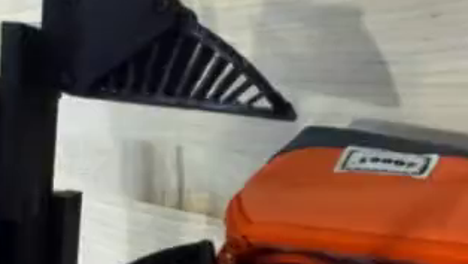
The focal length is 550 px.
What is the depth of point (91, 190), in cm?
45.3
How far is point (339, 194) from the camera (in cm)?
21.2
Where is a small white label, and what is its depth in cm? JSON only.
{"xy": [362, 158], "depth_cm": 22.8}
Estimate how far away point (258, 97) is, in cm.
21.9
